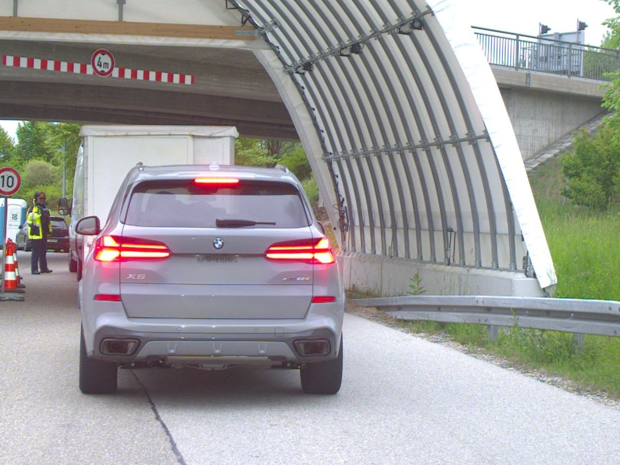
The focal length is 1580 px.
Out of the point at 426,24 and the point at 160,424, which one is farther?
the point at 426,24

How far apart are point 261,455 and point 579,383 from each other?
4.99 m

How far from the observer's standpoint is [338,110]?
28.7 m

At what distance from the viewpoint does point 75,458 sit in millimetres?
9070

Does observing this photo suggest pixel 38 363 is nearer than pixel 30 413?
No

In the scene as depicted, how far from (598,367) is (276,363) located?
4.04 metres

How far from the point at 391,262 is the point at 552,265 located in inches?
259

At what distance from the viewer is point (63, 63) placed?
41.2 m

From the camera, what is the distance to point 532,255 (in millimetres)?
21015

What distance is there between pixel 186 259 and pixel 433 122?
12.7m

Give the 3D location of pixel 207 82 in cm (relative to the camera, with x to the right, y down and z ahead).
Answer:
(-286, -414, 4387)

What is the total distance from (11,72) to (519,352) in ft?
87.8

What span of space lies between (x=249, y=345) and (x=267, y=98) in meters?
36.0

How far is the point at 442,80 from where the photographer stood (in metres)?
22.2

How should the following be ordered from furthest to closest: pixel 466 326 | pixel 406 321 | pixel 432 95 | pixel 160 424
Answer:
1. pixel 432 95
2. pixel 406 321
3. pixel 466 326
4. pixel 160 424

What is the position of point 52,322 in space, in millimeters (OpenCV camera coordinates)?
(-3074, 1065, 18874)

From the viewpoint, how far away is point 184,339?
10974 mm

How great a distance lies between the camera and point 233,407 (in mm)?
11482

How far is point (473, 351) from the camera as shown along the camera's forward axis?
53.8 feet

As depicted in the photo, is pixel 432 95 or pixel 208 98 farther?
pixel 208 98

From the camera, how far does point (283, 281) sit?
438 inches

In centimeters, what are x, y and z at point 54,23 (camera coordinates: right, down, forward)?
(-461, -374, 2844)

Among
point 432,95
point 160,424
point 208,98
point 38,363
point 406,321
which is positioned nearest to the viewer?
point 160,424
